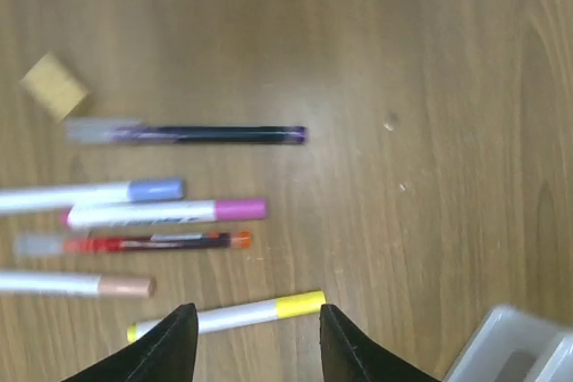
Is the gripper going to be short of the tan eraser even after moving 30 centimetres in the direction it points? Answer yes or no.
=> no
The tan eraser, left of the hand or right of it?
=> left
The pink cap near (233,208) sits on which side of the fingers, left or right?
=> left
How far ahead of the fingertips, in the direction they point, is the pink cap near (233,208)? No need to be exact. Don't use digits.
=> eleven centimetres
